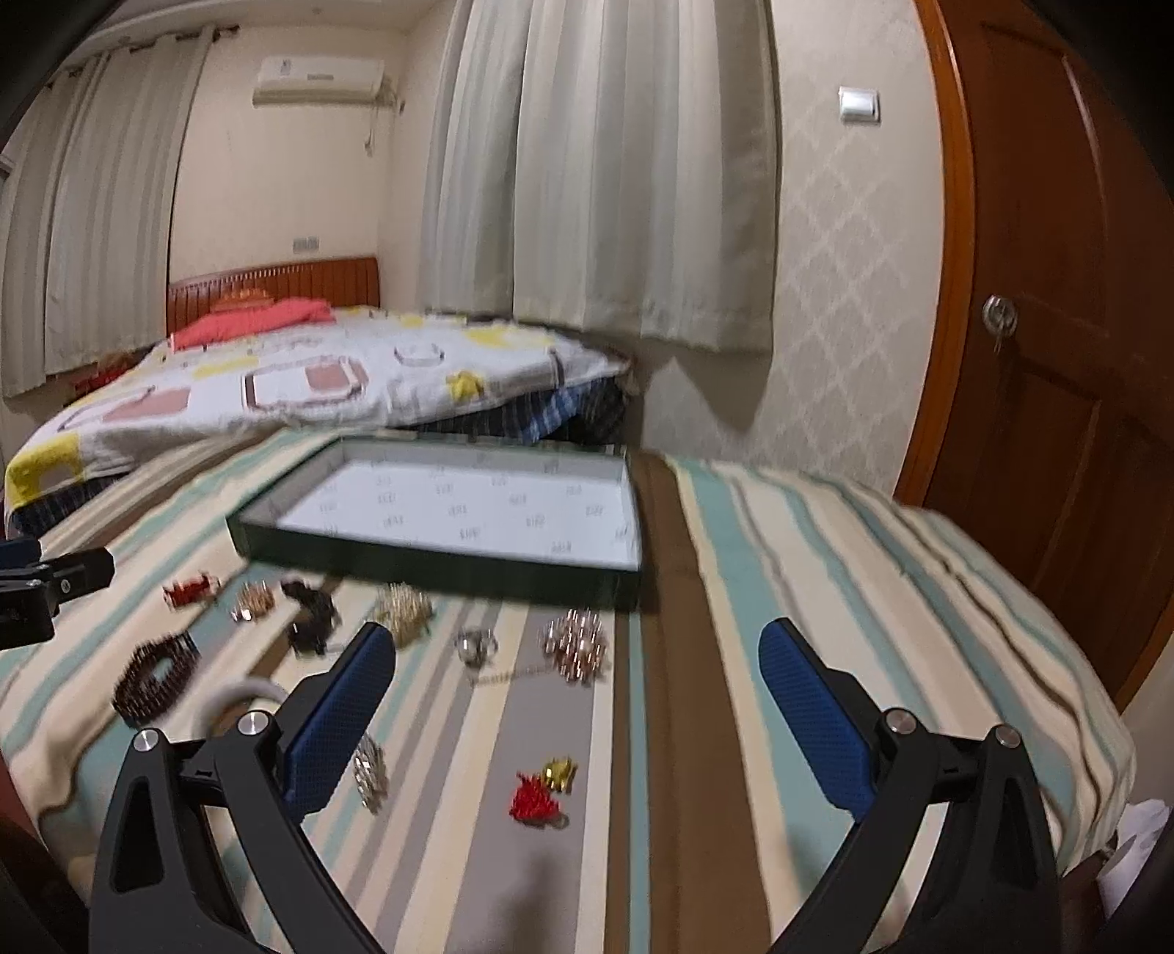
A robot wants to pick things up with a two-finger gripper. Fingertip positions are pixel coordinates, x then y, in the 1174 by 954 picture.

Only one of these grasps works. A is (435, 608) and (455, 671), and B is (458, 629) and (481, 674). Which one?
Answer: B

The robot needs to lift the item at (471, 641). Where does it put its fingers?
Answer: [[440, 675], [501, 625]]

